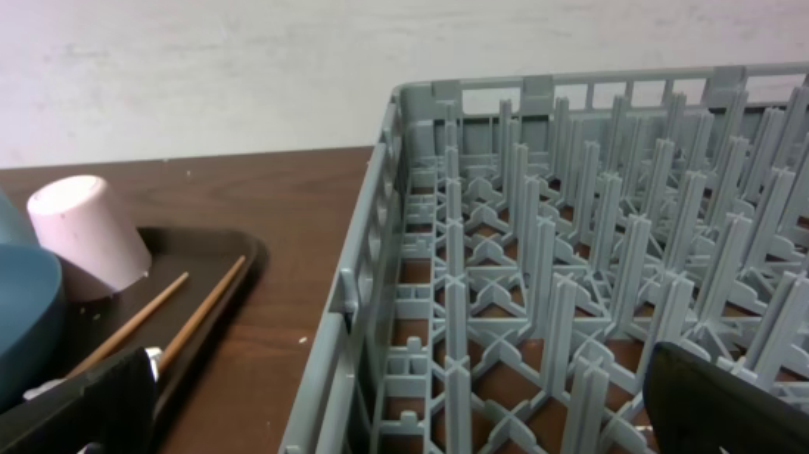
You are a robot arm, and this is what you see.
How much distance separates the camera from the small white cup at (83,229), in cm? 35.4 cm
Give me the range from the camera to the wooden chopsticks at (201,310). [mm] 353 mm
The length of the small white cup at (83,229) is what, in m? 0.101 m
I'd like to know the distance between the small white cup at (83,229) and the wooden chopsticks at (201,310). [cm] 10.7 cm
